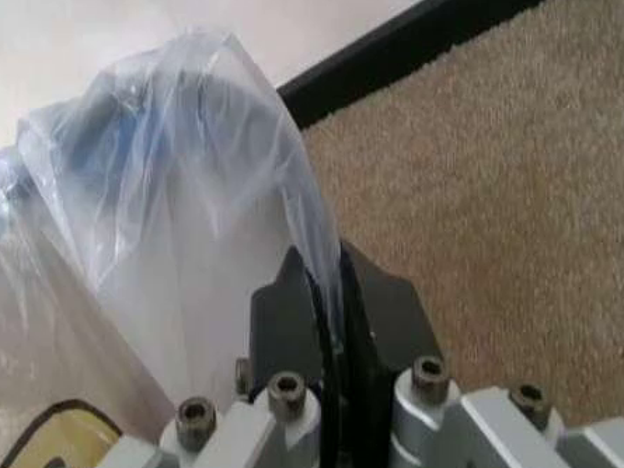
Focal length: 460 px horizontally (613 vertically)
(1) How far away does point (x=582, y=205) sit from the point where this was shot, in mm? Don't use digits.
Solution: three hundred forty-seven millimetres
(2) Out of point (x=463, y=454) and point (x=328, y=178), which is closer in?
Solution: point (x=463, y=454)
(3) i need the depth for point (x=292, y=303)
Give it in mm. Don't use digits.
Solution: one hundred eight millimetres
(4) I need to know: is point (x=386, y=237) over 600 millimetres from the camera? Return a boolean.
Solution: false
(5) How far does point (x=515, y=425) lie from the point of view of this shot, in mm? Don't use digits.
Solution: seventy-five millimetres
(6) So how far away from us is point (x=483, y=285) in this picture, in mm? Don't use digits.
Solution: three hundred sixty-one millimetres
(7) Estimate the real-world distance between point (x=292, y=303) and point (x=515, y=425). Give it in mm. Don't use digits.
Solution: fifty-one millimetres
